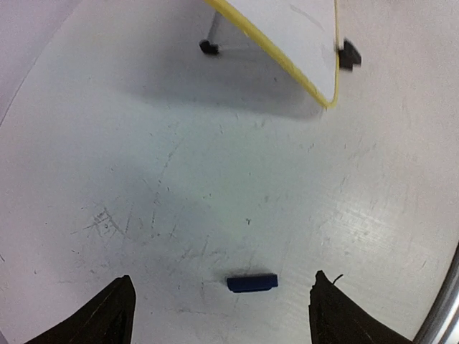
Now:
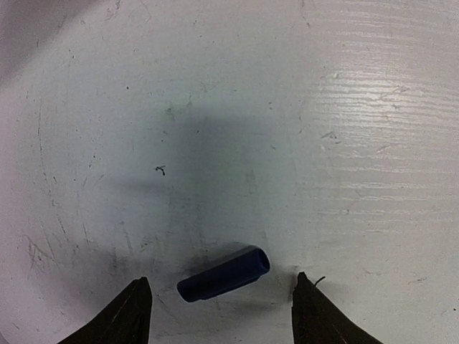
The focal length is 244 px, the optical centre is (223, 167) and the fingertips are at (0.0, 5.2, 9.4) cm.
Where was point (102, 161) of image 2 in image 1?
[213, 200]
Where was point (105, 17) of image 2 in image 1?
[252, 126]
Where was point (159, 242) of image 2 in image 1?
[225, 254]
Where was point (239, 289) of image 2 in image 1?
[255, 293]
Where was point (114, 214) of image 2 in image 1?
[205, 229]
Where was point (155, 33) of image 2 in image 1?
[275, 156]
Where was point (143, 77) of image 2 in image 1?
[260, 174]
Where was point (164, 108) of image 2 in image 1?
[264, 195]
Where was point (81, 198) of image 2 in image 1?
[185, 210]
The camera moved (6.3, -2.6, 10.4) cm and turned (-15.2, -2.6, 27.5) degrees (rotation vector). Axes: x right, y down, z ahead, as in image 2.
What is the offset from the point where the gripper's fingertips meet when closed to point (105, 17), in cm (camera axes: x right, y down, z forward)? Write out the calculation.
Same point in image 1: (252, 126)
Lens distortion: too large to triangulate
Estimated depth ≈ 10.1 cm
Right of the camera ≈ -6.2 cm
Down from the camera ≈ -7.9 cm
From the fingertips = (right, down, depth) - fingertips = (-6.2, -7.9, 10.1) - (0.0, 5.2, 9.4) = (-6.2, -13.1, 0.7) cm
If I closed now, would that point be between the fingertips? no
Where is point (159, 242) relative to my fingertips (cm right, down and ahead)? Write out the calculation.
Same point in image 1: (225, 254)
Lens distortion: small
Corrected for the turn = (225, 254) rotated by (15.2, 2.6, -27.5) degrees = (259, 176)
Shift in x = 259 - 159 = 100 px
Pixels from centre = 259 - 223 = 36 px
Depth = (focal length · move right - pixels from centre · move ahead) / shift = (244 · 6.3 - 36 · 10.4) / 100 = (1537.2 - 374.4) / 100 = 1162.8 / 100 = 11.6 cm
Right of the camera ≈ -3.2 cm
Down from the camera ≈ 3.8 cm
From the fingertips = (right, down, depth) - fingertips = (-3.2, 3.8, 11.6) - (0.0, 5.2, 9.4) = (-3.2, -1.4, 2.2) cm
If I closed now, would that point be between the fingertips? no
